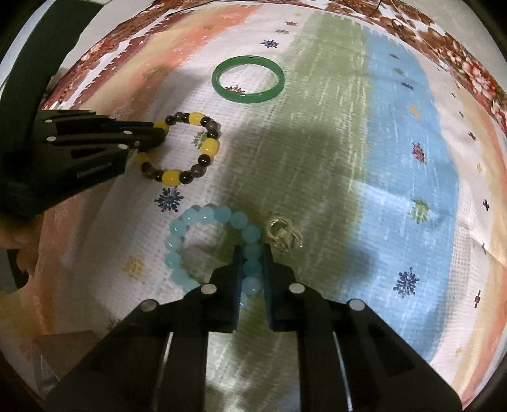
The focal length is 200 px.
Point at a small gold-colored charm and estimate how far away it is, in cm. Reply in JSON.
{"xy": [285, 238], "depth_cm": 12.0}
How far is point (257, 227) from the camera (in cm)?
12.3
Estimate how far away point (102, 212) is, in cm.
13.1
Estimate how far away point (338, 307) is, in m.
0.069
